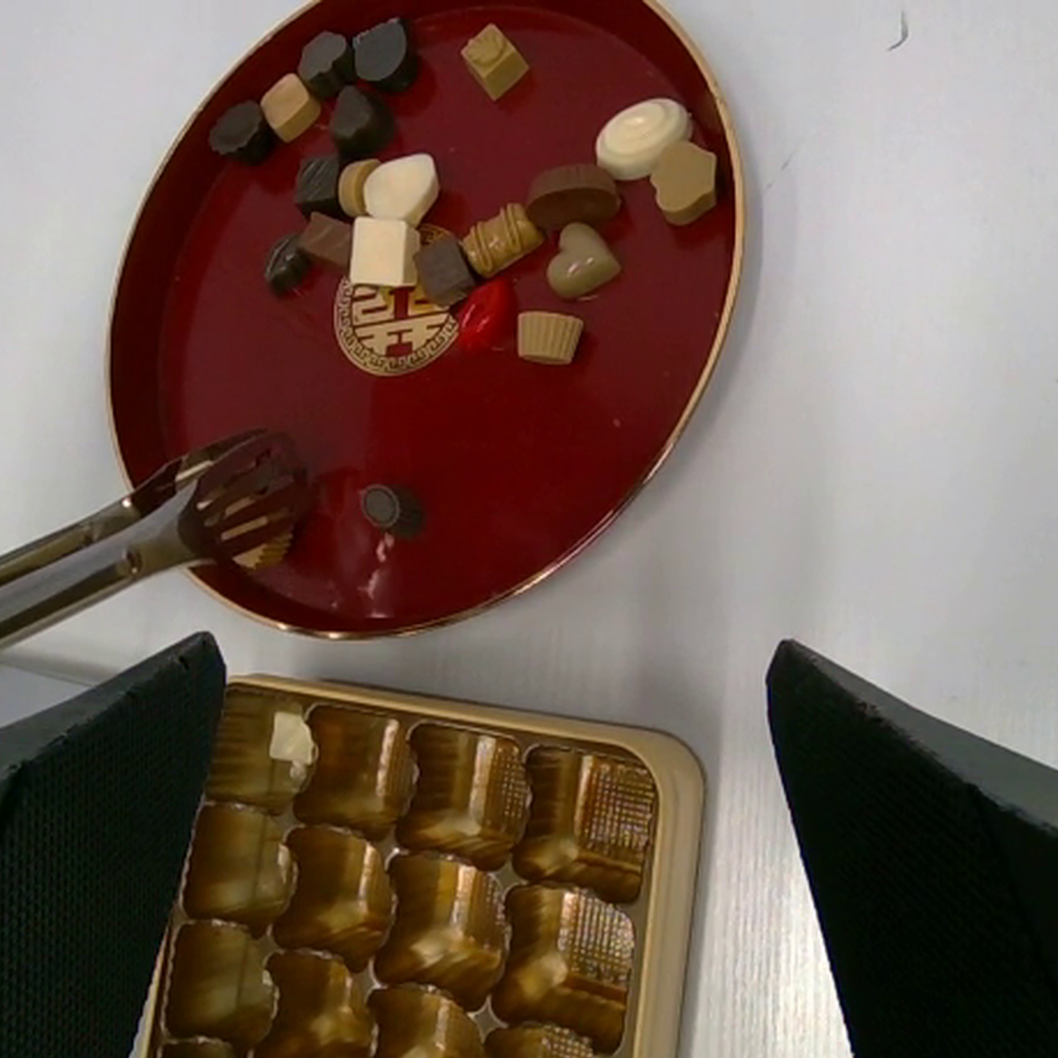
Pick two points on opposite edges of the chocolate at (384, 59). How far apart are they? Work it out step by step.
Physical size: about 2.9 cm
Endpoints: (355, 69), (414, 49)
Size in pixels = sqrt((414 - 355)^2 + (69 - 49)^2) = 62 px
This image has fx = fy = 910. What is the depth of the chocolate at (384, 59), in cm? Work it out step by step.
Depth = focal length * physical size / size in pixels = 910 * 2.9 / 62 = 42.6 cm
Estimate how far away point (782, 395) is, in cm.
32.4
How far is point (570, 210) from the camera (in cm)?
35.4
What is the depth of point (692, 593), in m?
0.33
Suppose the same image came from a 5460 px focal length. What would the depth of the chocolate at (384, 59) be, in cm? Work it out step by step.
Depth = focal length * physical size / size in pixels = 5460 * 2.9 / 62 = 255.4 cm
